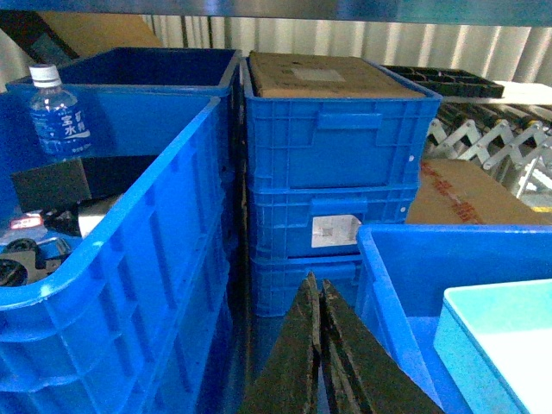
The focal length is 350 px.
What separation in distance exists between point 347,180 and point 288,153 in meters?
0.12

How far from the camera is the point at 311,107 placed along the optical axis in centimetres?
54.0

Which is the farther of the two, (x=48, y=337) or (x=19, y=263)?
(x=19, y=263)

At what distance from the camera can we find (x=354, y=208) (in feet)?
2.08

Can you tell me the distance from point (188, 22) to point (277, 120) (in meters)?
1.13

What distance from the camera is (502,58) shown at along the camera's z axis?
1.62 meters

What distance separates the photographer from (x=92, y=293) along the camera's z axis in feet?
0.67

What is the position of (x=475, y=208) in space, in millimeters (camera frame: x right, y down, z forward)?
(473, -19, 863)

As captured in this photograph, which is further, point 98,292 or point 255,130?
point 255,130

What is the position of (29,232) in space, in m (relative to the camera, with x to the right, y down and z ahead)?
(-0.350, 0.023, 0.479)

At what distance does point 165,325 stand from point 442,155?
1.06 m

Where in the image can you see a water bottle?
(59, 113)

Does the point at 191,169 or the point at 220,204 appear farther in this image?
the point at 220,204

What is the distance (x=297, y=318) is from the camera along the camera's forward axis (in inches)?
3.18

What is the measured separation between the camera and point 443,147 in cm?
113.0

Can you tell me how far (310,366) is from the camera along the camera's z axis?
6.9cm

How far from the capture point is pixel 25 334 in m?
0.18

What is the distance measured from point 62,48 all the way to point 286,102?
2.427ft
